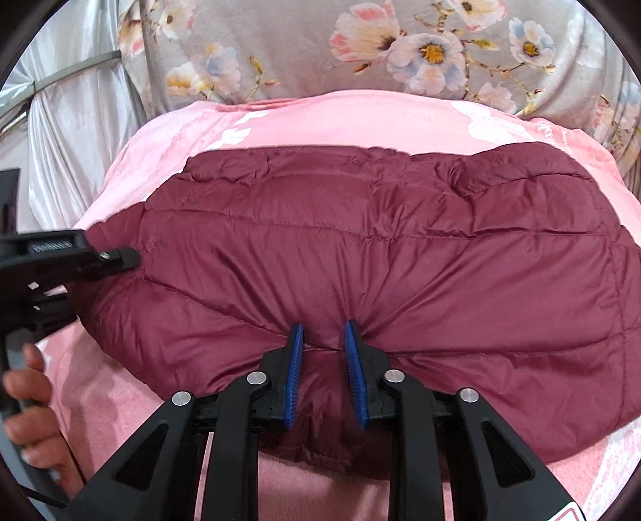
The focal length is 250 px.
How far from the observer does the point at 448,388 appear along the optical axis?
0.086 metres

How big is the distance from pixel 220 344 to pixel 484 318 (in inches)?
5.13

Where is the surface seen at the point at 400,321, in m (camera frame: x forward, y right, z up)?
(0.110, 0.037, -0.024)

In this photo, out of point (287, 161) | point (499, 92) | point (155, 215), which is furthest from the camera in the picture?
point (499, 92)

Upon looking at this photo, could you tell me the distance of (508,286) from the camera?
10.2 cm

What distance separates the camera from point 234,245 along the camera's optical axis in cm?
14.3

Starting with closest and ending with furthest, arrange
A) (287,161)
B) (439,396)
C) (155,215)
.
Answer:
(439,396) → (155,215) → (287,161)

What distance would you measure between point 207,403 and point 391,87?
75.0 centimetres

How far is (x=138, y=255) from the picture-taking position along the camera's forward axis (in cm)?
15.4

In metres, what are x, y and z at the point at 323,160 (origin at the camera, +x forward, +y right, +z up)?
(0.208, 0.001, 0.097)

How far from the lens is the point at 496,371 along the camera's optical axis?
0.085 metres

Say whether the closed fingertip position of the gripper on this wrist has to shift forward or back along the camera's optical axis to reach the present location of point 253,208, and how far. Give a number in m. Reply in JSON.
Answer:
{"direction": "forward", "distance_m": 0.032}

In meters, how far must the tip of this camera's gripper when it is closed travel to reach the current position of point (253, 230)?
0.076

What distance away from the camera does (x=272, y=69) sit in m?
0.518

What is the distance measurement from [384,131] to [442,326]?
1.298 ft

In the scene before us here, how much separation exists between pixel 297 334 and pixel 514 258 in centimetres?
12.3

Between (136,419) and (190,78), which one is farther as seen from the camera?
(190,78)

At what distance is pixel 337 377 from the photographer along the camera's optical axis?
0.336ft

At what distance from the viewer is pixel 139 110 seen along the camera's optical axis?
1.718ft

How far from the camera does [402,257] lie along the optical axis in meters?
0.125

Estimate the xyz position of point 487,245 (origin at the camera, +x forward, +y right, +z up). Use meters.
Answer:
(0.117, 0.093, 0.013)

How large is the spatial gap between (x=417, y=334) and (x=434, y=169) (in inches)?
5.90

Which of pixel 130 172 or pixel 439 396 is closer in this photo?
pixel 439 396

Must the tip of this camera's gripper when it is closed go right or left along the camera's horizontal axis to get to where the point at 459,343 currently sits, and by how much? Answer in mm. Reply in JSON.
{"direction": "right", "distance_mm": 61}

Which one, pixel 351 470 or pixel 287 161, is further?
pixel 287 161

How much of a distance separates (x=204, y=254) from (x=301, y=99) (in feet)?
2.083

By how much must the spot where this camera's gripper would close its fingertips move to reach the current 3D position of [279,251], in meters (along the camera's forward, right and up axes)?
(0.007, -0.025, 0.046)
